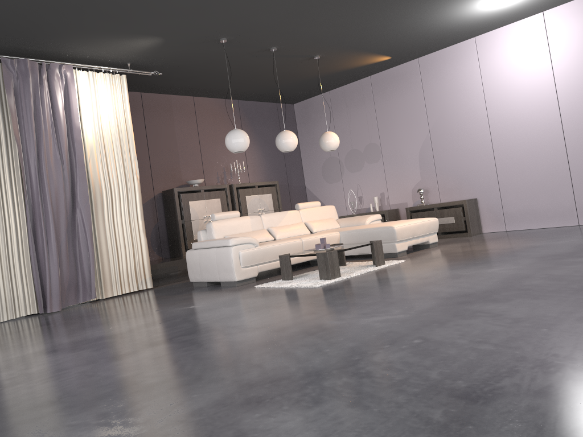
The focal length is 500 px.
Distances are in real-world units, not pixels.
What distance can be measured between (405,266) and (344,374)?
3.31m

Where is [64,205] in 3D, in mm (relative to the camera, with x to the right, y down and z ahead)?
(-2606, 139, 5791)

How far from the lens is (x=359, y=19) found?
20.8 feet

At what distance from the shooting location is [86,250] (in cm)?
592

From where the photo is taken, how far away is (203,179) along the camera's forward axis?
8.33m

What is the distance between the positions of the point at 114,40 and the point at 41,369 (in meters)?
4.12

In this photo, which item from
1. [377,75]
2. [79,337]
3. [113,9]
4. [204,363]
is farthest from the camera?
[377,75]

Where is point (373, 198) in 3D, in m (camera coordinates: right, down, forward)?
(1.50, 0.10, 9.28)

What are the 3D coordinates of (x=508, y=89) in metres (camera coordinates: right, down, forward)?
(3.19, -1.54, 7.42)

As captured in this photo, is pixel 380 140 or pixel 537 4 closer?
pixel 537 4

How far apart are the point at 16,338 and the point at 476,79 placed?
6.90 m

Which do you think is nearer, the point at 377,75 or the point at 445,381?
the point at 445,381

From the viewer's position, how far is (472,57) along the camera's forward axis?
25.5 feet

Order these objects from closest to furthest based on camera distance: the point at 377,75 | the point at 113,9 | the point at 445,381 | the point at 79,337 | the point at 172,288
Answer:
the point at 445,381
the point at 79,337
the point at 113,9
the point at 172,288
the point at 377,75

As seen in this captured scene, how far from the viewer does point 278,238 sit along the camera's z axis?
6648mm

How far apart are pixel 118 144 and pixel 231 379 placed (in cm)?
492

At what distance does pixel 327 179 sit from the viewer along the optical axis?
396 inches

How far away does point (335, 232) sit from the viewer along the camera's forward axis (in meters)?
6.70

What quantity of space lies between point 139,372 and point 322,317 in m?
1.20

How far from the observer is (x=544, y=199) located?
7.16 meters

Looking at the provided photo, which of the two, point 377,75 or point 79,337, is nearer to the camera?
point 79,337

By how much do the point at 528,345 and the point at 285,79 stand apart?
7.04 meters

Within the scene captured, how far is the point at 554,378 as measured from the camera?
1717mm
